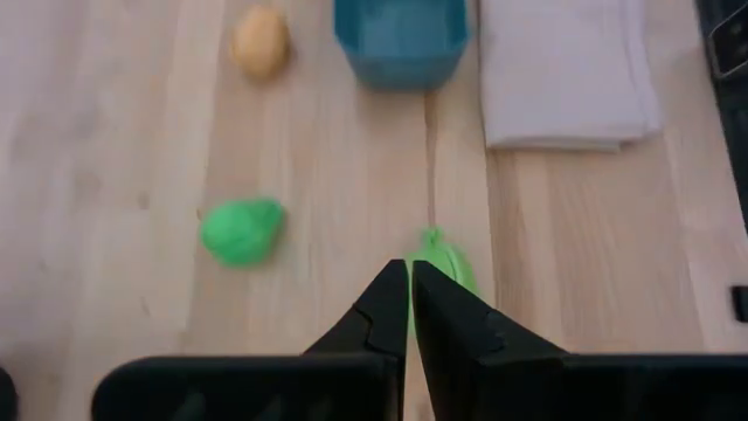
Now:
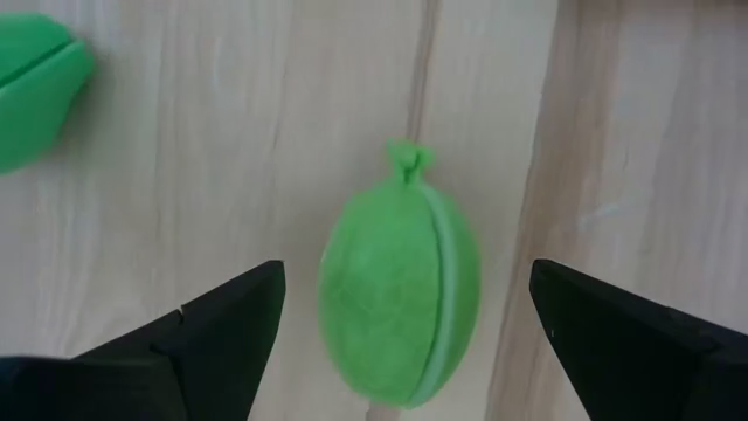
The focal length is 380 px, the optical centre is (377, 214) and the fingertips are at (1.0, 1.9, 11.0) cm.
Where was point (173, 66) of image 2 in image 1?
[317, 213]
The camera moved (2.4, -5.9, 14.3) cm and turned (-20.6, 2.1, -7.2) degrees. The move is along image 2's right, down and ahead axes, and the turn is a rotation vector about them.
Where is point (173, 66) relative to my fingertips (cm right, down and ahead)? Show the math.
Same point in image 1: (317, 213)
Lens distortion: small
Without the rotation = (317, 213) rotated by (20.6, -2.1, 7.2) degrees = (307, 60)
Disparity in x = 307 − 173 = 134 px
Pixels from centre = 307 − 377 = -70 px
Depth = (focal length × move right − pixels from centre × move ahead) ÷ disparity = (380 × 2.4 − (-70) × 14.3) ÷ 134 = (912 − (-1001)) ÷ 134 = 1913 ÷ 134 = 14.3 cm
Right of the camera = (x − centre x) × depth ÷ focal length = (173 − 377) × 14.3 ÷ 380 = -7.7 cm
Down from the camera = (y − centre y) × depth ÷ focal length = (66 − 214) × 14.3 ÷ 380 = -5.6 cm
Offset = (right, down, depth) − fingertips = (-7.7, -5.6, 14.3) − (1.0, 1.9, 11.0) = (-8.7, -7.5, 3.3) cm
Would closing now pinch that exact spot? no
